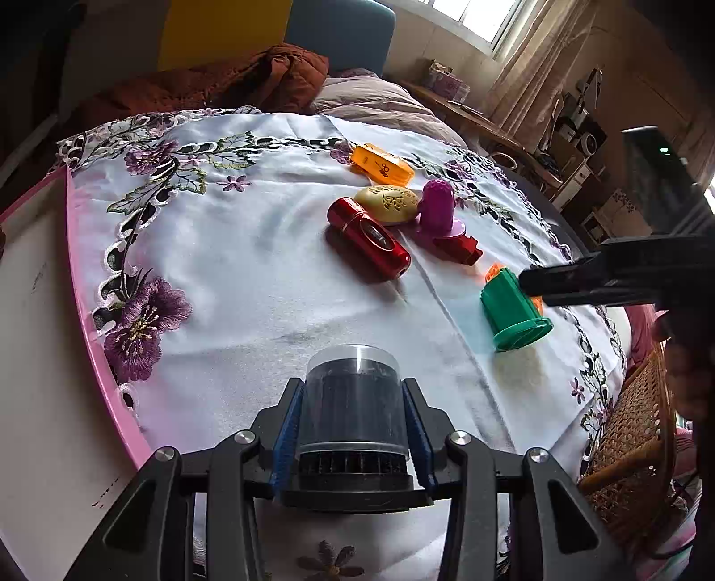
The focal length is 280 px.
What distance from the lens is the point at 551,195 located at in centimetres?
153.7

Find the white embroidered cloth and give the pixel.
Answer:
(250, 277)

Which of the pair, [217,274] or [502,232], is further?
[502,232]

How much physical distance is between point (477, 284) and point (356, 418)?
0.190 meters

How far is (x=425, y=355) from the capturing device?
166mm

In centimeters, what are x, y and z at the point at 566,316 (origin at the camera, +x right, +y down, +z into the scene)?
(26.4, 0.6, 26.2)

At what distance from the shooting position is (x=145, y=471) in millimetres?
51

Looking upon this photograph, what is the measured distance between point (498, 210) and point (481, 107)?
1.383 meters

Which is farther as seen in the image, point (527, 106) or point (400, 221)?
point (527, 106)

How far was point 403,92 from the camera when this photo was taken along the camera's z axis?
1.716 ft

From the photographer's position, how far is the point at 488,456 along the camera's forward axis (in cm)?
6.4

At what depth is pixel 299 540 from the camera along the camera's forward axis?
89 mm

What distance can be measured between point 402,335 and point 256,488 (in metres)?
0.127

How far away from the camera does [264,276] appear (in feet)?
0.522

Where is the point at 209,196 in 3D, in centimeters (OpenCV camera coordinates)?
(-11.0, -9.0, 18.0)

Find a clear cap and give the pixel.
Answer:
(353,402)

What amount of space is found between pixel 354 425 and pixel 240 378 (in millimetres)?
67

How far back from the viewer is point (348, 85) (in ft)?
1.668

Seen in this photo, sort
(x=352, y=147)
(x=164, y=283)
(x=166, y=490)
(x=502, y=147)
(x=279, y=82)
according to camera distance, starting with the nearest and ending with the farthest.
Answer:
(x=166, y=490) → (x=164, y=283) → (x=352, y=147) → (x=279, y=82) → (x=502, y=147)
